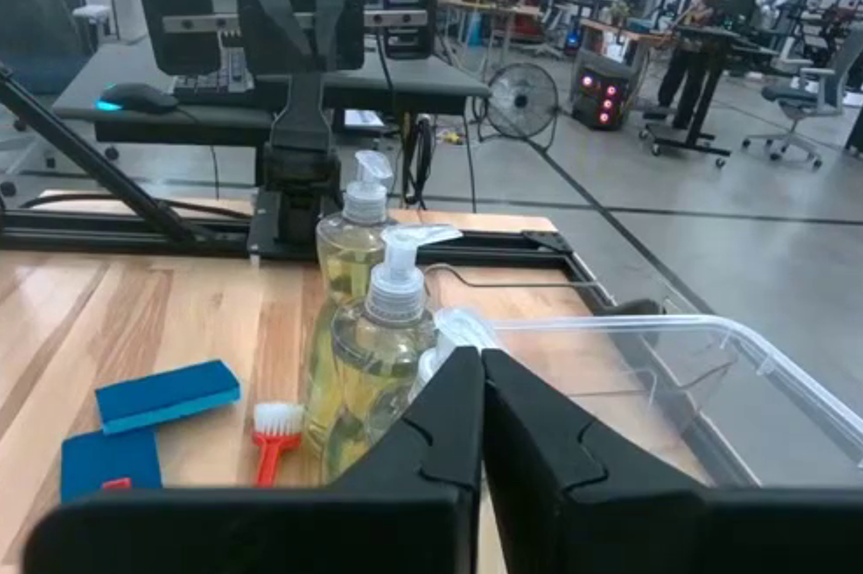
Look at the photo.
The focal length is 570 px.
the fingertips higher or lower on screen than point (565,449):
higher
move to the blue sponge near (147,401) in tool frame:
23 centimeters to the left, 20 centimeters down, 29 centimeters forward
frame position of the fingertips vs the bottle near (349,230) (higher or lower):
lower
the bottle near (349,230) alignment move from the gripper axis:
6 centimeters to the left, 5 centimeters down
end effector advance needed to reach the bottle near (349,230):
26 centimeters
